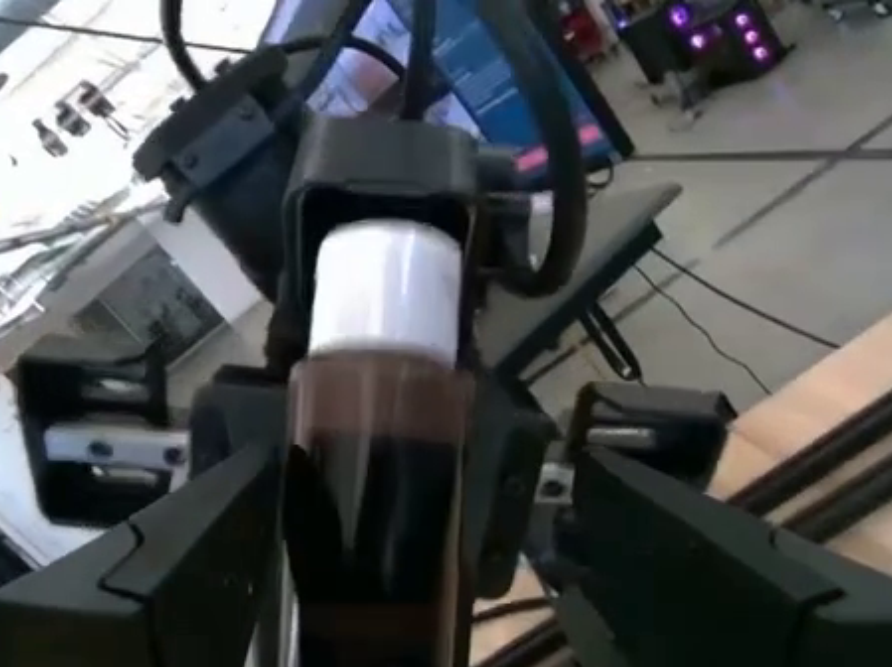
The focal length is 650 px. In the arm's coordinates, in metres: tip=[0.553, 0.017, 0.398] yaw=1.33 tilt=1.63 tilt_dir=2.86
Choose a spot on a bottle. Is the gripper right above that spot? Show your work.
Bottle: at (378, 390)
Spot straight below the gripper: (429, 468)
Offset right in the picture ≈ 0.002 m
Offset up in the picture ≈ -0.006 m, ignoring height (the point only appears above the landing spot because of the viewpoint)
Picture right, in the arm's axes = (cos(yaw), sin(yaw)) = (cos(1.33), sin(1.33)) = (0.238, 0.971)
Picture up, in the arm's axes = (-sin(yaw), cos(yaw)) = (-0.971, 0.238)
Move = offset right × picture right + offset up × picture up = 0.002 × (0.238, 0.971) + (-0.006) × (-0.971, 0.238) = (0.006, 0.001) m
Target = tip + move = (0.553, 0.017) + (0.006, 0.001) = (0.559, 0.018) m
Length of the move = √(0.006² + 0.001²) = 0.006 m
Lined up (within 0.02 m)? 0.006 < 0.02, so yes
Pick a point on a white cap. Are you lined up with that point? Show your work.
White cap: at (388, 268)
Spot straight below the gripper: (429, 468)
Offset right in the picture ≈ 0.014 m, ignoring height (the point only appears left of the landing spot because of the viewpoint)
Offset up in the picture ≈ 0.010 m
Picture right, in the arm's axes = (cos(yaw), sin(yaw)) = (cos(1.33), sin(1.33)) = (0.238, 0.971)
Picture up, in the arm's axes = (-sin(yaw), cos(yaw)) = (-0.971, 0.238)
Move = offset right × picture right + offset up × picture up = 0.014 × (0.238, 0.971) + 0.010 × (-0.971, 0.238) = (-0.006, 0.016) m
Target = tip + move = (0.553, 0.017) + (-0.006, 0.016) = (0.547, 0.033) m
Length of the move = √((-0.006)² + 0.016²) = 0.017 m
Lined up (within 0.02 m)? 0.017 < 0.02, so yes
